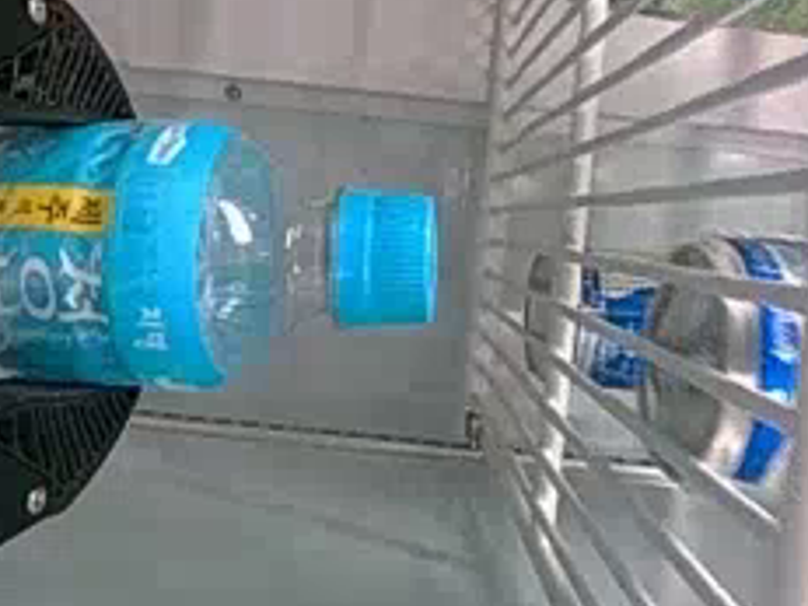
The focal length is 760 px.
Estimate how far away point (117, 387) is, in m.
0.170
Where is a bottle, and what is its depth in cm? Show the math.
Location: (92, 253)
Opposite edges: (90, 127), (90, 383)
Apparent size = 383 - 127 = 256 px
True size: about 5.4 cm
Distance from the camera = focal length * true size / apparent size = 760 * 5.4 / 256 = 16.0 cm
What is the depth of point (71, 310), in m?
0.151
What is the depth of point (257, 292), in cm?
16.8
